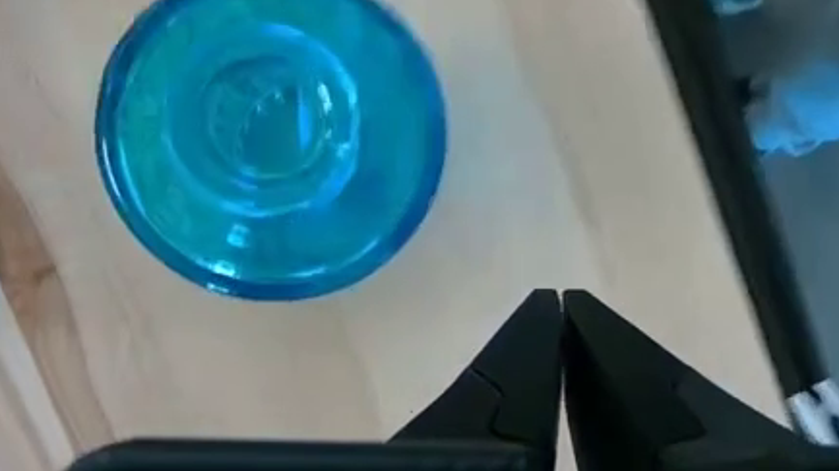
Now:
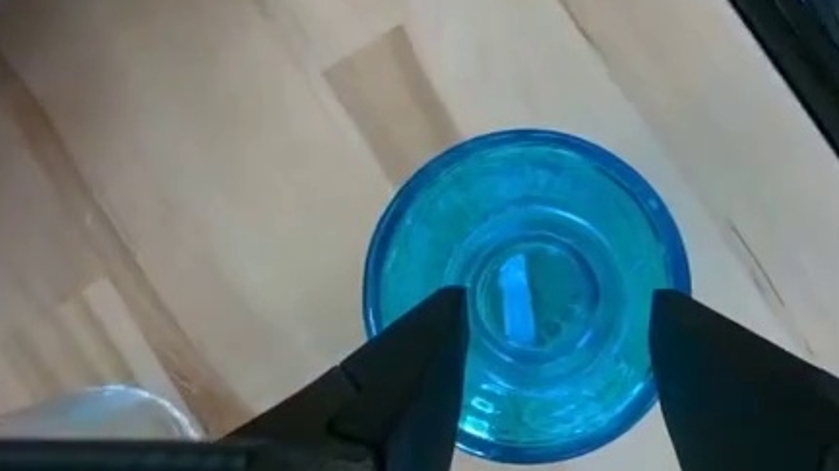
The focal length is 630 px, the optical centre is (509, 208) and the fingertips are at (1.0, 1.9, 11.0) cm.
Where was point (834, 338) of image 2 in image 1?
[633, 273]
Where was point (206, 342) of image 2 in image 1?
out of view
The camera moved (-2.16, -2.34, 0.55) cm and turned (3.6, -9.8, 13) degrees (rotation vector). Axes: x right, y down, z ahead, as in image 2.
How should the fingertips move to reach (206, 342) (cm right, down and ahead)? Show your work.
Match in image 1: out of view, so can't triangulate
Depth by eye ≈ 20.2 cm
Right of the camera = (x - centre x) * depth / focal length = (206 - 509) * 20.2 / 630 = -9.7 cm
Down from the camera = (y - centre y) * depth / focal length = (342 - 208) * 20.2 / 630 = 4.3 cm
From the fingertips = (right, down, depth) - fingertips = (-9.7, 4.3, 20.2) - (1.0, 1.9, 11.0) = (-10.7, 2.4, 9.2) cm
Between the fingers? no
